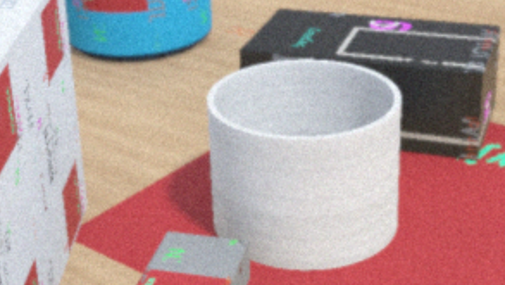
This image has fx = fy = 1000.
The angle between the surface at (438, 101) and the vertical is 0 deg.
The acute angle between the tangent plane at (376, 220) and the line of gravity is 0 deg.
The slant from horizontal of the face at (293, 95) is 90 deg.
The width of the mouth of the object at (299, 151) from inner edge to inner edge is 5.1 cm.
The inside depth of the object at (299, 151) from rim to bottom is 3.8 cm.
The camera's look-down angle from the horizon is 27 deg.
